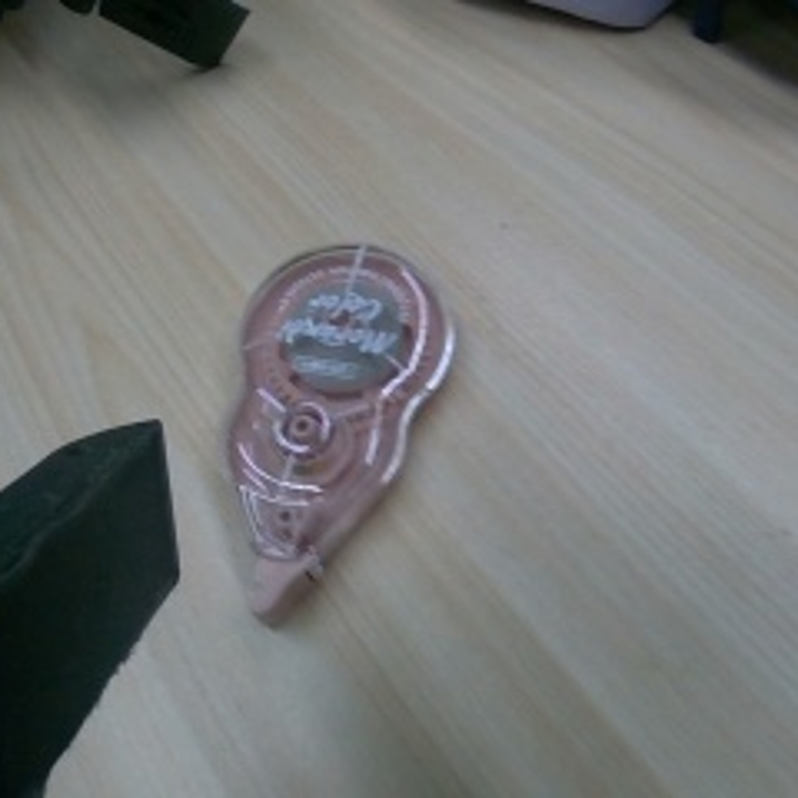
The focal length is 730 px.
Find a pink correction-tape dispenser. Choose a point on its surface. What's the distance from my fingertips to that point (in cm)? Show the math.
Where the fingertips would meet: pixel (501, 440), depth ≈ 11.2 cm
Pink correction-tape dispenser: pixel (350, 337), depth ≈ 17.6 cm
Forward = object depth − fingertip depth = 17.6 − 11.2 = 6.4 cm
Right of the fingertips ≈ -3.2 cm
Down from the fingertips ≈ -2.1 cm
Distance = √(forward² + right² + down²) = √(6.4² + (-3.2)² + (-2.1)²) = 7.5 cm
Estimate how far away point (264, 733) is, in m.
0.139
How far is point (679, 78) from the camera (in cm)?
23.1
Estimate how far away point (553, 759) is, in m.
0.136
